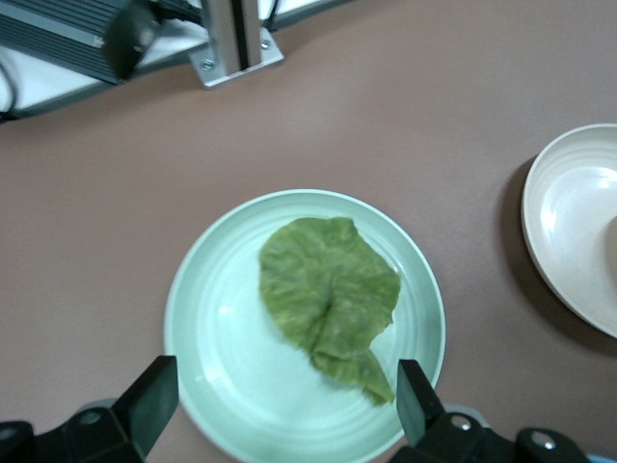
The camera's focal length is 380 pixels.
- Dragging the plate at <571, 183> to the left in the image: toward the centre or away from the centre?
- Toward the centre
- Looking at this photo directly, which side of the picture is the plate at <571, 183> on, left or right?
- Right
